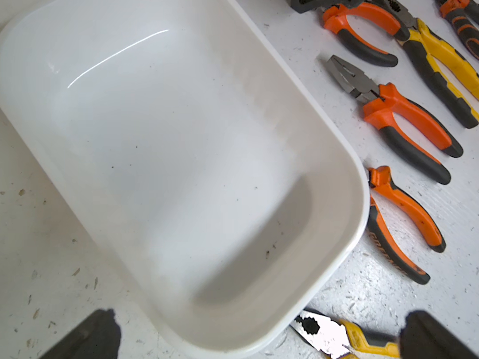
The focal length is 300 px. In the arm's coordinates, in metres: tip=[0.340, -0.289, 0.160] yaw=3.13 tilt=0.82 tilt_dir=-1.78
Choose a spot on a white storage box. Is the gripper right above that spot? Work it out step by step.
White storage box: at (159, 122)
Going straight down, the gripper lands at: (222, 288)
Gap right in the picture ≈ -0.059 m
Gap up in the picture ≈ 0.122 m
Picture right, in the arm's axes = (cos(yaw), sin(yaw)) = (cos(3.13), sin(3.13)) = (-1.000, 0.012)
Picture up, in the arm's axes = (-sin(yaw), cos(yaw)) = (-0.012, -1.000)
Move = gap right · picture right + gap up · picture up = -0.059 · (-1.000, 0.012) + 0.122 · (-0.012, -1.000) = (0.058, -0.123) m
New position = tip + move = (0.340, -0.289) + (0.058, -0.123) = (0.398, -0.412) m
Distance to move = √(0.058² + (-0.123)²) = 0.136 m
Lined up (within 0.02 m)? 0.136 ≥ 0.02, so no
